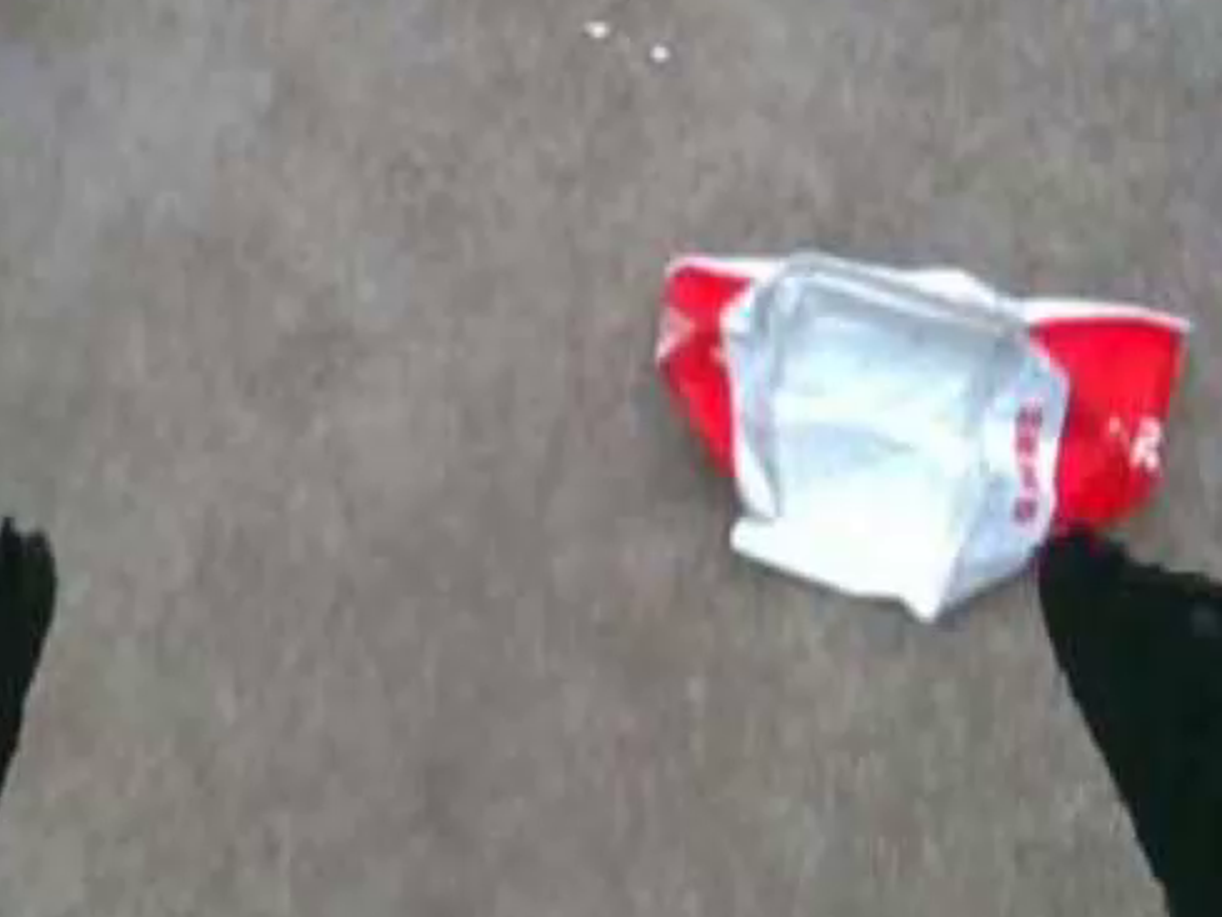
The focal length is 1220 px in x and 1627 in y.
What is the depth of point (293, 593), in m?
0.43
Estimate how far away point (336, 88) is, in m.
0.54
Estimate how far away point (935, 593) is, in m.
0.37
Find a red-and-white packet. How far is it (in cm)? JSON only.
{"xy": [913, 426], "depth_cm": 36.0}
